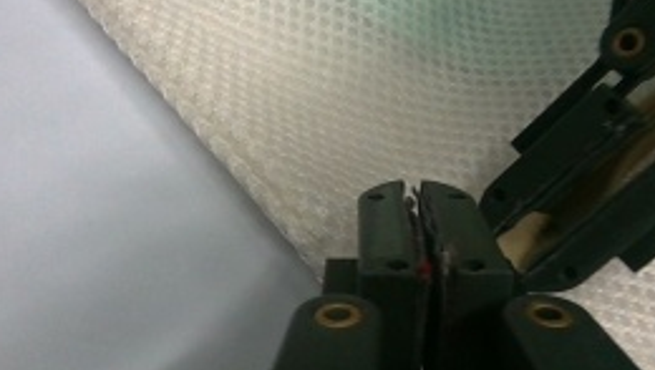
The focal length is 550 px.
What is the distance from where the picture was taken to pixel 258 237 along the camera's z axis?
0.406 ft

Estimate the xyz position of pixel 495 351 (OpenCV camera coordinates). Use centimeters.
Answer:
(2.2, 2.2, 6.9)

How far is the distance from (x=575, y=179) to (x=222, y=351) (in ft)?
0.270

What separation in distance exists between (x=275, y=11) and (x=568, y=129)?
0.281 feet

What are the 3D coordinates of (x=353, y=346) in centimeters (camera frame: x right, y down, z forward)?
(0.3, 1.8, 6.1)

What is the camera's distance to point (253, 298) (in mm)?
116

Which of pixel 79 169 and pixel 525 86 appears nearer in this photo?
pixel 79 169

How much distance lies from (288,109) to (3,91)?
0.066 meters

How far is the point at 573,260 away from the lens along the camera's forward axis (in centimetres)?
10.7

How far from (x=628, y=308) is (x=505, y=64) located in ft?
0.251

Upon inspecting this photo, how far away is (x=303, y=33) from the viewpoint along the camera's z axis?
15.2cm

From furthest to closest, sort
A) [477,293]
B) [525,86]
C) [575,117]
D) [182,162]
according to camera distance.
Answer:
[525,86], [182,162], [575,117], [477,293]

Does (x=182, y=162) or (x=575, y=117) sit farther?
(x=182, y=162)

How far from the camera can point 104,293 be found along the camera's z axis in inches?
4.39

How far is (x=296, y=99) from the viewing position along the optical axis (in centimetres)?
14.2

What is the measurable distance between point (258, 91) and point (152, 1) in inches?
1.45

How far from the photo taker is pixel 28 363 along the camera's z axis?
0.102 m

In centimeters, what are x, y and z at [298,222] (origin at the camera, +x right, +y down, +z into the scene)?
(-0.6, 0.9, 12.5)

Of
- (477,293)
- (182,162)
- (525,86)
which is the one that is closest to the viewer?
(477,293)

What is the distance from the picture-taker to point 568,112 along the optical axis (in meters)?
0.110

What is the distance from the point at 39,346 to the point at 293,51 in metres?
0.092

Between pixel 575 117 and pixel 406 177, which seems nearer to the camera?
pixel 575 117

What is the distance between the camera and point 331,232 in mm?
124
